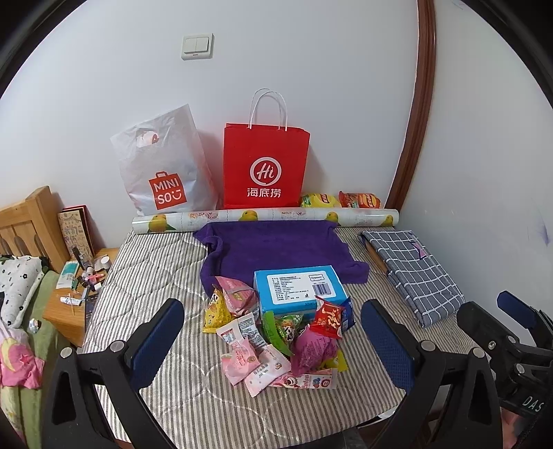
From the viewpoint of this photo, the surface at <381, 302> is 0.42 meters away.
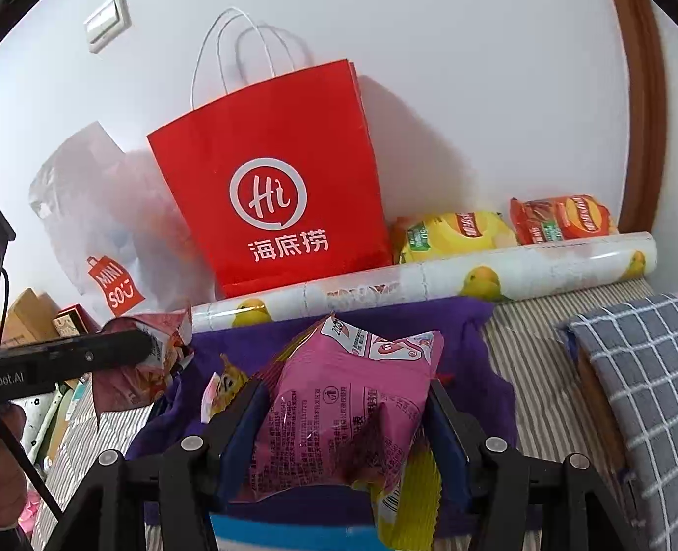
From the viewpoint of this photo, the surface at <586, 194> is 0.37 meters away.
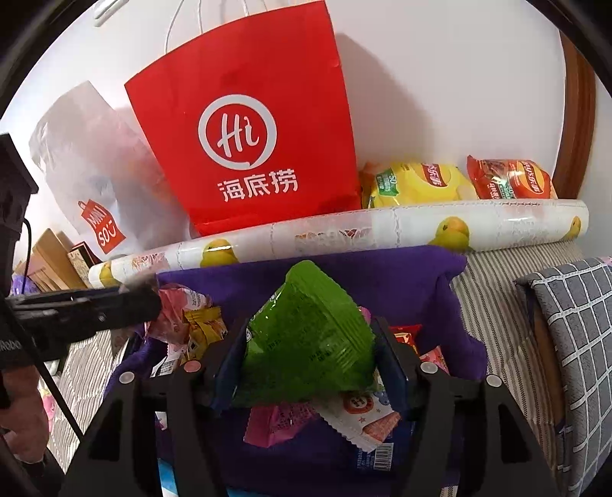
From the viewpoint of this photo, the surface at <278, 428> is 0.11 meters away.
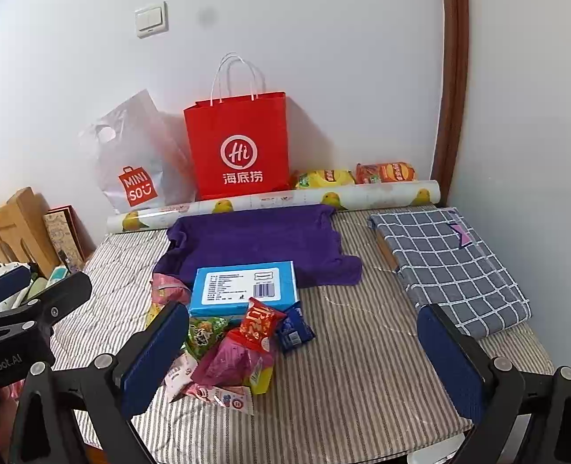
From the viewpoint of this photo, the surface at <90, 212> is 0.78 meters away.
